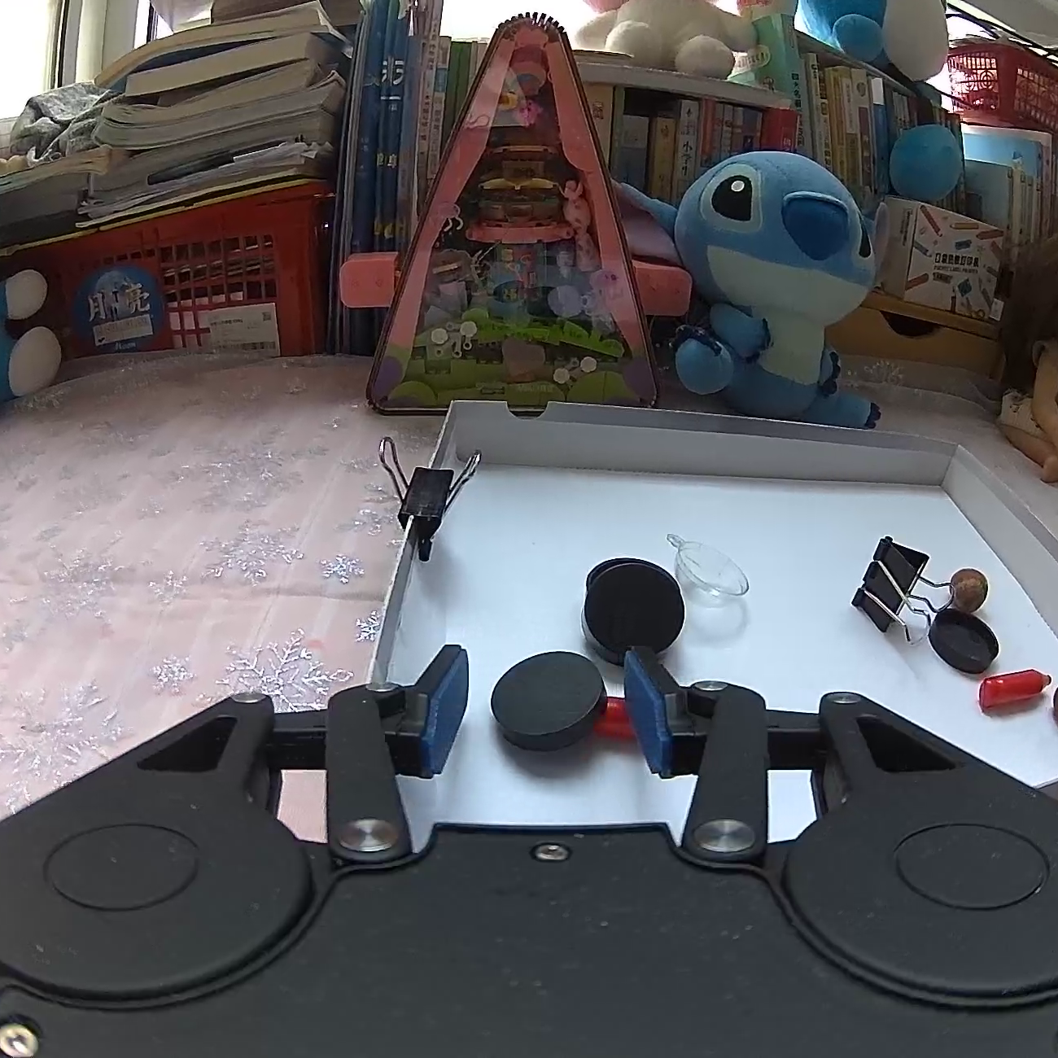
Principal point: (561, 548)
Input: xyz of the flat black disc relative to the camera, in mm, axes x right, y up, z backward.
Output: [-1, -55, -164]
